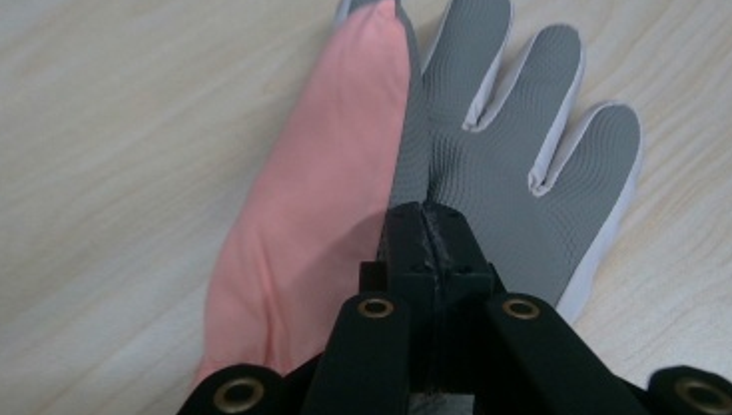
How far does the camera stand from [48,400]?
0.447ft

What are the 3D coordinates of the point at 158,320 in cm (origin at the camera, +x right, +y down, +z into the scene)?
(-6.8, 3.7, 14.4)

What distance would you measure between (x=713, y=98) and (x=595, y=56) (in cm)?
5.0

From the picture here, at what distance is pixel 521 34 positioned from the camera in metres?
0.183

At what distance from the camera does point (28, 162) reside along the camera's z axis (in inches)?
6.47

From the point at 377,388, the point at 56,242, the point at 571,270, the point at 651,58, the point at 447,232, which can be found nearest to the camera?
the point at 377,388

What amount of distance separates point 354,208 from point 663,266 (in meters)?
0.120

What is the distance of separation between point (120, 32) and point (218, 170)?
79 millimetres

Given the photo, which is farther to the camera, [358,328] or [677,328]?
[677,328]

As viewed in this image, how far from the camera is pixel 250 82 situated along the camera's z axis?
0.575ft

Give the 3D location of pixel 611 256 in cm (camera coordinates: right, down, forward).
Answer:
(8.6, 1.7, 14.8)

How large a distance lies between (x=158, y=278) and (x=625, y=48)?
205mm

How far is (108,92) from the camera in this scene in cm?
17.4

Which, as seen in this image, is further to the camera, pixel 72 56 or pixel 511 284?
pixel 72 56

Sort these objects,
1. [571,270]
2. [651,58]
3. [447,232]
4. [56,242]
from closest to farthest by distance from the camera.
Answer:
[447,232], [571,270], [56,242], [651,58]

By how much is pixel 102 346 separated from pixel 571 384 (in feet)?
0.470

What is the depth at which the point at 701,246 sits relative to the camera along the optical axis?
149 millimetres

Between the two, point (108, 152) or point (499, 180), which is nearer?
point (499, 180)

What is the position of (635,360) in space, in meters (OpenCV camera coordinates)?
(0.088, 0.050, 0.136)

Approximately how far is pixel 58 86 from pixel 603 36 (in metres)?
0.225

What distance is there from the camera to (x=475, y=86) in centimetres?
14.1

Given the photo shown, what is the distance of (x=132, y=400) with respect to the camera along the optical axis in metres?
0.136

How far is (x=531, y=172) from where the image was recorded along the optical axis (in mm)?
130
